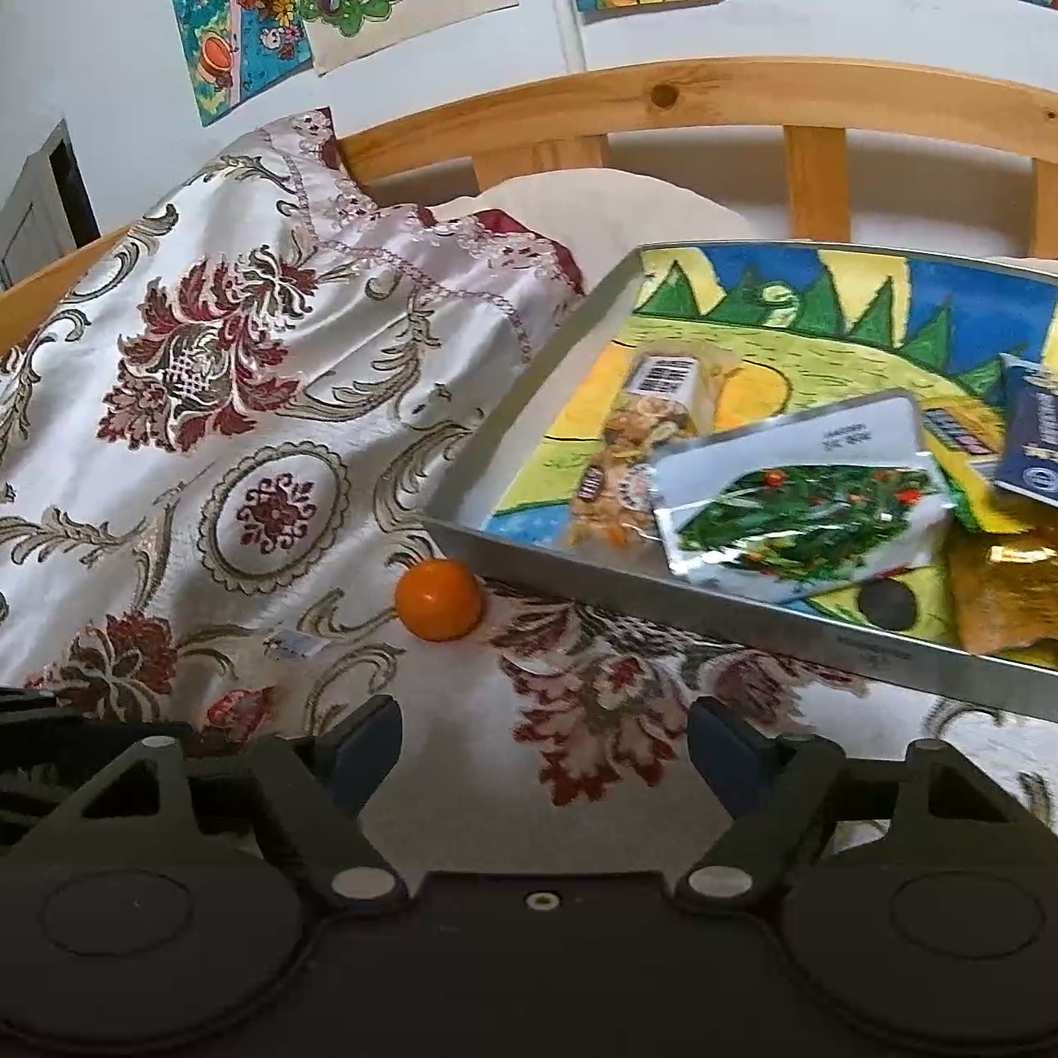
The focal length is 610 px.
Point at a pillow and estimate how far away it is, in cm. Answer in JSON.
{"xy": [602, 212], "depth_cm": 38.6}
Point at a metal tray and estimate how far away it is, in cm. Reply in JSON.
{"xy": [618, 599], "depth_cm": 21.1}
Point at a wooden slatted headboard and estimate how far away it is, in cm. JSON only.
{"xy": [700, 90], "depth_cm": 32.5}
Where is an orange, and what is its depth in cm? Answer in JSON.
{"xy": [439, 601], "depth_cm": 22.6}
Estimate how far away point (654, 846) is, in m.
0.155
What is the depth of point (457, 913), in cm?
5.2
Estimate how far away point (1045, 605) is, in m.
0.132
